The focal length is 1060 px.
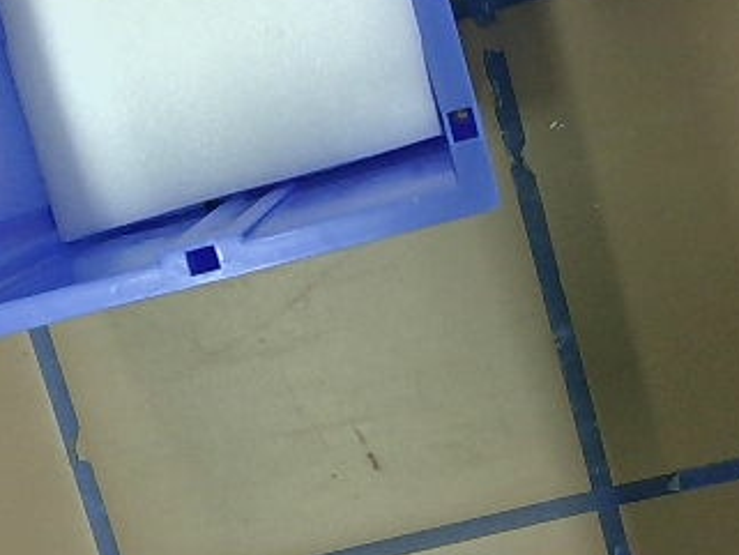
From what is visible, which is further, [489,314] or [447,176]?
[489,314]

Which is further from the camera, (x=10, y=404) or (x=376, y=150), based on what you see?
(x=10, y=404)

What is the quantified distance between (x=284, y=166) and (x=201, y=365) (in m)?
0.113

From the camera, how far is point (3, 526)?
1.742ft

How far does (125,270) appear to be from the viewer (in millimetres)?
362

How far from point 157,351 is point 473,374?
14.9 cm

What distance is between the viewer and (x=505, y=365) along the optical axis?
0.493 meters

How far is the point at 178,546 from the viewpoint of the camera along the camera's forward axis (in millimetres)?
525

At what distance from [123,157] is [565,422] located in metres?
0.233

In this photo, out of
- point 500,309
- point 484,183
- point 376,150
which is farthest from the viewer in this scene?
point 500,309

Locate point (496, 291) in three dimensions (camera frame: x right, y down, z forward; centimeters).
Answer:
(5.8, 0.6, 48.7)

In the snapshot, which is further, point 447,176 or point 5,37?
point 5,37

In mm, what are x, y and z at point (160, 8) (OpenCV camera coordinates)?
(-87, -112, 438)

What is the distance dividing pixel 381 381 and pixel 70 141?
0.177m

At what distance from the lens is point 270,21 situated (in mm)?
436

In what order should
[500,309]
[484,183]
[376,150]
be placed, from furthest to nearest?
1. [500,309]
2. [376,150]
3. [484,183]

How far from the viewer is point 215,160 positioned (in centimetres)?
45.0

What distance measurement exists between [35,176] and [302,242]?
15.7cm

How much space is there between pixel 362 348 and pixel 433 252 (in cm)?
5.7

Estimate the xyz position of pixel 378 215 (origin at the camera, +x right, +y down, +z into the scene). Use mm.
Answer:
(3, -20, 348)

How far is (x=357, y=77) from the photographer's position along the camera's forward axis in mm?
438

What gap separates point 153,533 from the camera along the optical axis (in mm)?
525

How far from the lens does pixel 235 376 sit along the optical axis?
19.90 inches
